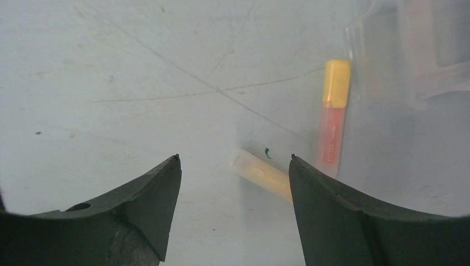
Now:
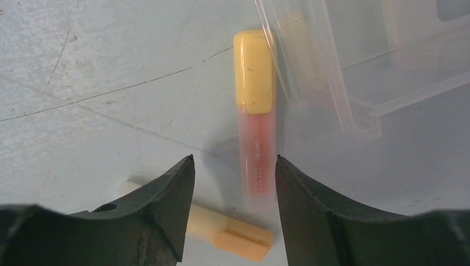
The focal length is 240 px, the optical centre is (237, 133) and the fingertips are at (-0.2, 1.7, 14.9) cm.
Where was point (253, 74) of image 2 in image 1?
[339, 83]
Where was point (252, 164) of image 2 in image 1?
[328, 141]
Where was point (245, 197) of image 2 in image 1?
[317, 167]
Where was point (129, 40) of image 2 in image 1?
[264, 56]
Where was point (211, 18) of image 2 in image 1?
[314, 50]
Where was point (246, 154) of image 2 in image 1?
[325, 134]
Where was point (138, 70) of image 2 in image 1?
[264, 75]
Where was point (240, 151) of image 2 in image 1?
[321, 133]
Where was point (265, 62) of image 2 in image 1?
[345, 77]
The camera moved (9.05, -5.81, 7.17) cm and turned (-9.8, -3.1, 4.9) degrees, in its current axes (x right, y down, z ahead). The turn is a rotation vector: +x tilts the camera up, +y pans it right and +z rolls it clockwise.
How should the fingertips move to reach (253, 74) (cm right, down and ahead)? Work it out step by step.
Match in image 1: (339, 83)
Lens distortion: small
With the camera's turn undone = (339, 83) rotated by (9.8, 3.1, -4.9) degrees = (354, 26)
Parallax in x = 354 - 253 = 101 px
Pixels from centre = 354 - 237 = 117 px
Depth = (focal length * move right - pixels from centre * move ahead) / parallax = (240 * 9.05 - 117 * 7.17) / 101 = (2172 - 838.89) / 101 = 1333.11 / 101 = 13.2 cm
Right of the camera = (x - centre x) * depth / focal length = (253 - 237) * 13.2 / 240 = 0.9 cm
Down from the camera = (y - centre y) * depth / focal length = (74 - 133) * 13.2 / 240 = -3.2 cm
From the fingertips = (right, down, depth) - fingertips = (0.9, -3.2, 13.2) - (-0.2, 1.7, 14.9) = (1.1, -4.9, -1.7) cm
Between the fingers? no
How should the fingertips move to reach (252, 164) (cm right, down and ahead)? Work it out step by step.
Match in image 1: (328, 141)
Lens distortion: small
With the camera's turn undone = (328, 141) rotated by (9.8, 3.1, -4.9) degrees = (343, 91)
Parallax in x = 343 - 252 = 91 px
Pixels from centre = 343 - 237 = 106 px
Depth = (focal length * move right - pixels from centre * move ahead) / parallax = (240 * 9.05 - 106 * 7.17) / 91 = (2172 - 760.02) / 91 = 1411.98 / 91 = 15.5 cm
Right of the camera = (x - centre x) * depth / focal length = (252 - 237) * 15.5 / 240 = 1.0 cm
Down from the camera = (y - centre y) * depth / focal length = (164 - 133) * 15.5 / 240 = 2.0 cm
From the fingertips = (right, down, depth) - fingertips = (1.0, 2.0, 15.5) - (-0.2, 1.7, 14.9) = (1.2, 0.3, 0.6) cm
Between the fingers? yes
